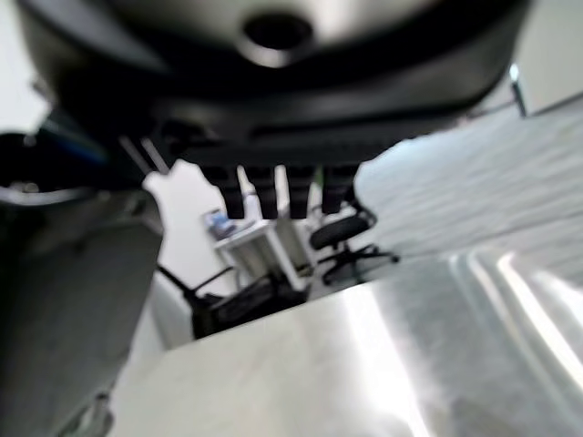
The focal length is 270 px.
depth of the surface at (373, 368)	22.4 centimetres.
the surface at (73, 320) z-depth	6.6 centimetres.
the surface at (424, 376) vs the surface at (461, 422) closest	The surface at (461, 422).
